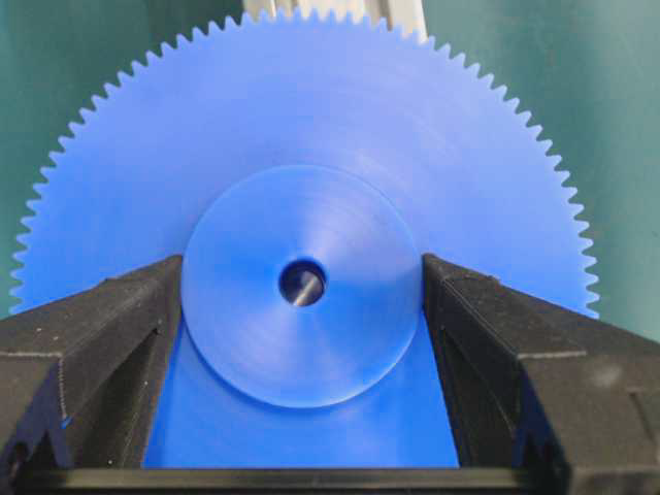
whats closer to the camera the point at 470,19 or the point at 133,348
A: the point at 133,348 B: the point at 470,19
A
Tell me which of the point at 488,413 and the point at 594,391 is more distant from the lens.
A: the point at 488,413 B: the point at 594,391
A
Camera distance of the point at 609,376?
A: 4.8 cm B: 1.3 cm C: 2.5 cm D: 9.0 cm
D
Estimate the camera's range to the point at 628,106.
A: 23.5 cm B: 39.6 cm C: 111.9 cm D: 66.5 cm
A
